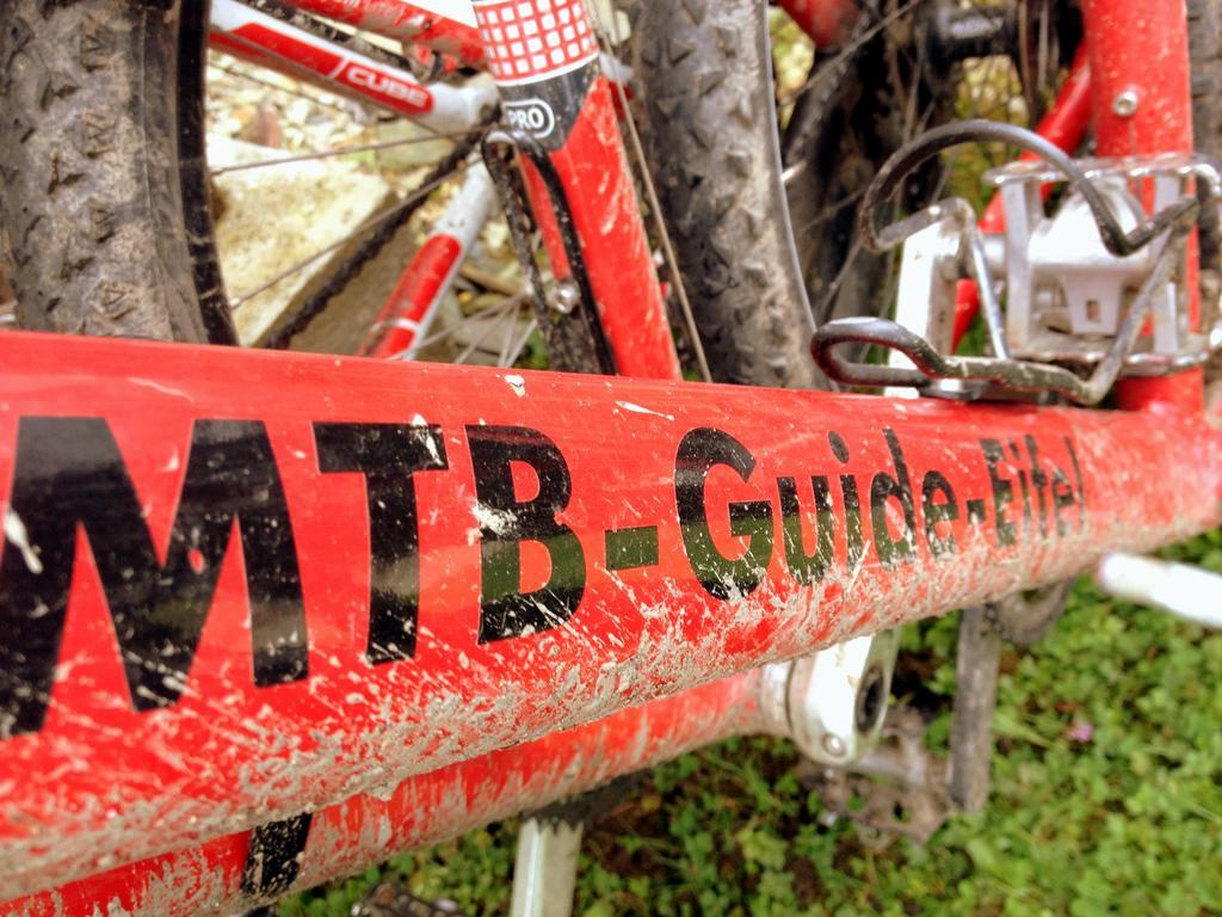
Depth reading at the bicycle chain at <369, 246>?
79.9 centimetres
